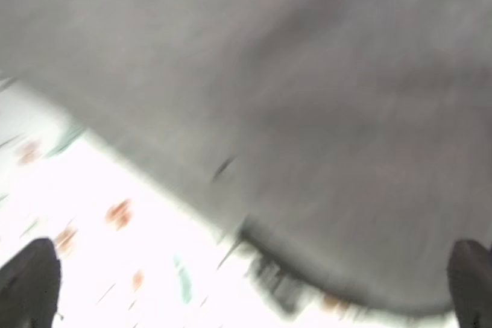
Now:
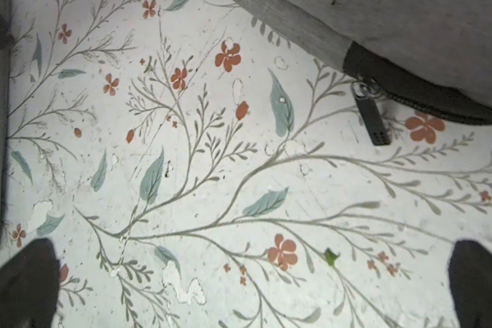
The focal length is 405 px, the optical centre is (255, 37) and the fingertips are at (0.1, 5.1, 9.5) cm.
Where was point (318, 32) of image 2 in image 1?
[209, 200]
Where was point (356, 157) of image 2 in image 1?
out of view
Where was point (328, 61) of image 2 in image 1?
[224, 228]
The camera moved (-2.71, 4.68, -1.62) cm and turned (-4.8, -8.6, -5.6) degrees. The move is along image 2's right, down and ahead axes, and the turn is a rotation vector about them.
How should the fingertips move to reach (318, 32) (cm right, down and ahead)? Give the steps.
Match in image 1: (209, 200)
Lens distortion: small
Without the rotation = (209, 200) rotated by (4.8, 8.6, 5.6) degrees = (257, 159)
Shift in y = 159 - 32 = 127 px
Pixels from centre = 159 - 37 = 122 px
Depth = (focal length × move down - pixels from centre × move ahead) / shift = (405 × 4.68 - 122 × (-1.62)) / 127 = (1895.4 - (-197.64)) / 127 = 2093.04 / 127 = 16.5 cm
Right of the camera = (x - centre x) × depth / focal length = (318 - 255) × 16.5 / 405 = 2.6 cm
Down from the camera = (y - centre y) × depth / focal length = (32 - 37) × 16.5 / 405 = -0.2 cm
Offset = (right, down, depth) - fingertips = (2.6, -0.2, 16.5) - (0.1, 5.1, 9.5) = (2.5, -5.3, 7.0) cm
Would closing now pinch that exact spot? no
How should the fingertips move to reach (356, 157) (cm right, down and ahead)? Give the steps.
Match in image 1: out of view, so can't triangulate
Depth by eye ≈ 18.4 cm
Right of the camera ≈ 4.6 cm
Down from the camera ≈ 5.1 cm
Offset = (right, down, depth) - fingertips = (4.6, 5.1, 18.4) - (0.1, 5.1, 9.5) = (4.5, 0.0, 8.9) cm
Would closing now pinch that exact spot? no
